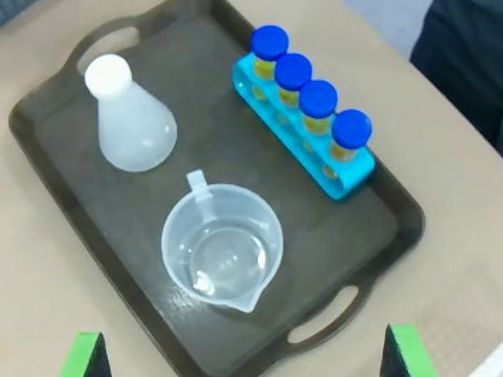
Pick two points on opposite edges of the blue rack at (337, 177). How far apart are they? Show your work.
True span ≈ 17.3 cm
Edges: (238, 62), (359, 183)
Span in the image = sqrt((359 - 238)^2 + (183 - 62)^2) = 171 px
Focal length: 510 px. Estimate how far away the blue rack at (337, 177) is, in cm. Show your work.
Depth = focal length * true span / span in the image = 510 * 17.3 / 171 = 51.6 cm
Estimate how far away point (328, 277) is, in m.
0.503
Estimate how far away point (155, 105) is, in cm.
48.0
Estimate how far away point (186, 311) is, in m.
0.497
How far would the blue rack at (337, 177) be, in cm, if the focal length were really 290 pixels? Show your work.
Depth = focal length * true span / span in the image = 290 * 17.3 / 171 = 29.3 cm
